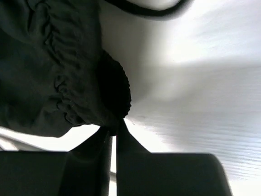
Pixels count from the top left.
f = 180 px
The straight-line distance between the gripper tips and the trousers at <46, 56> is 78mm.
